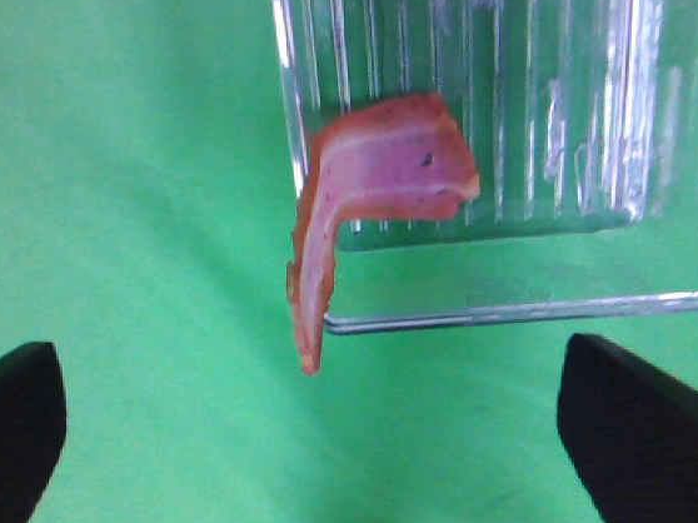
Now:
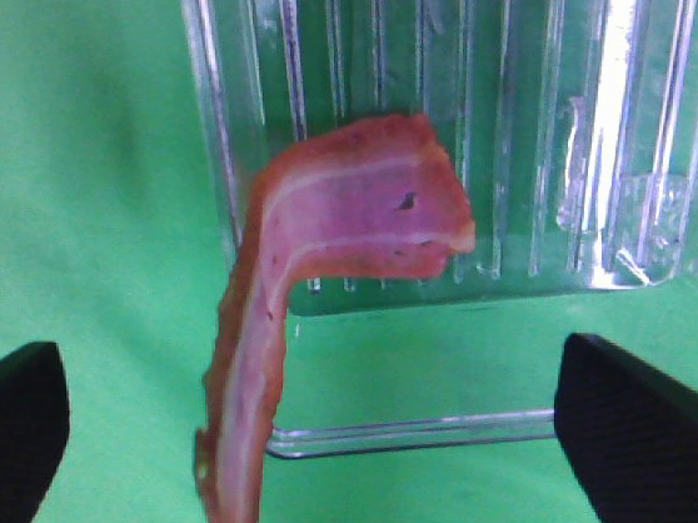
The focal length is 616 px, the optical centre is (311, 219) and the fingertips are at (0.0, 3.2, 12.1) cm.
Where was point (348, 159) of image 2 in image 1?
[382, 127]
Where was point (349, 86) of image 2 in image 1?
[382, 75]
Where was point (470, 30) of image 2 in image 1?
[471, 34]
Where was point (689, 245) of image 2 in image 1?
[651, 195]
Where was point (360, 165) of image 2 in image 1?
[391, 132]
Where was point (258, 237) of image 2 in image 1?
[317, 179]
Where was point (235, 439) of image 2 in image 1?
[307, 295]
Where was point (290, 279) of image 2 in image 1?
[338, 217]
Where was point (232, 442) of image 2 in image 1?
[304, 295]
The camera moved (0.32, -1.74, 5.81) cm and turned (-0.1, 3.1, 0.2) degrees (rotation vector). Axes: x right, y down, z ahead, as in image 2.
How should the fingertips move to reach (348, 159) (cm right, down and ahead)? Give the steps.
In image 1: (382, 127)
Lens distortion: small
Without the rotation = (382, 127) rotated by (0.1, -3.1, -0.2) degrees = (348, 126)
Shift in y = 126 - 159 = -33 px
Pixels from centre = 126 - 219 = -93 px
Depth = (focal length * move down - pixels from centre * move ahead) / shift = (616 * (-1.74) - (-93) * 5.81) / (-33) = (-1071.84 - (-540.33)) / (-33) = -531.51 / (-33) = 16.1 cm
Right of the camera = (x - centre x) * depth / focal length = (348 - 311) * 16.1 / 616 = 1.0 cm
Down from the camera = (y - centre y) * depth / focal length = (159 - 219) * 16.1 / 616 = -1.6 cm
From the fingertips = (right, down, depth) - fingertips = (1.0, -1.6, 16.1) - (0.0, 3.2, 12.1) = (1.0, -4.8, 4.0) cm
If I closed now, would that point be between the fingertips? no
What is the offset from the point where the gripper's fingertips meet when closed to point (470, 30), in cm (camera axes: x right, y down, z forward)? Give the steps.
In image 1: (471, 34)
Lens distortion: small
Without the rotation = (471, 34) rotated by (0.1, -3.1, -0.2) degrees = (435, 35)
Shift in x = 435 - 470 = -35 px
Pixels from centre = 435 - 311 = 124 px
Depth = (focal length * move right - pixels from centre * move ahead) / shift = (616 * 0.32 - 124 * 5.81) / (-35) = (197.12 - 720.44) / (-35) = -523.32 / (-35) = 15.0 cm
Right of the camera = (x - centre x) * depth / focal length = (470 - 311) * 15.0 / 616 = 3.9 cm
Down from the camera = (y - centre y) * depth / focal length = (30 - 219) * 15.0 / 616 = -4.6 cm
From the fingertips = (right, down, depth) - fingertips = (3.9, -4.6, 15.0) - (0.0, 3.2, 12.1) = (3.9, -7.8, 2.9) cm
If I closed now, would that point be between the fingertips? no
